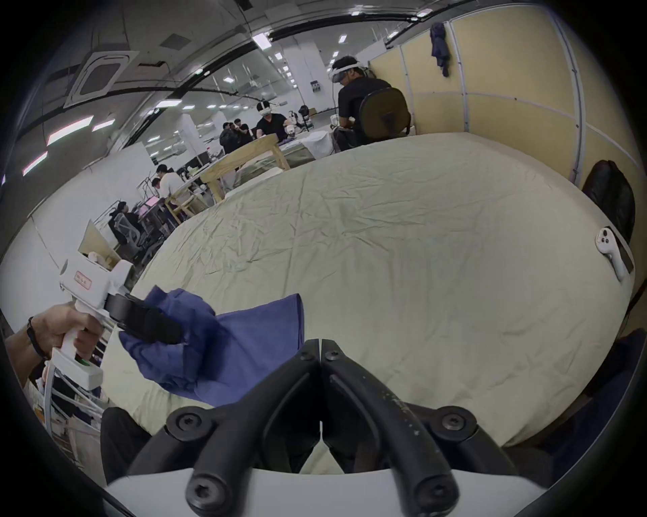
The spot at pixel 298,310 is how far from the camera? Give it in feet. Number only. 0.9
Distance of the spot at pixel 229,117 from the lens? Give it in feet. Number only. 17.0
How far back from the lens is the spot at pixel 311,135? Give it in feet. Number only. 6.0
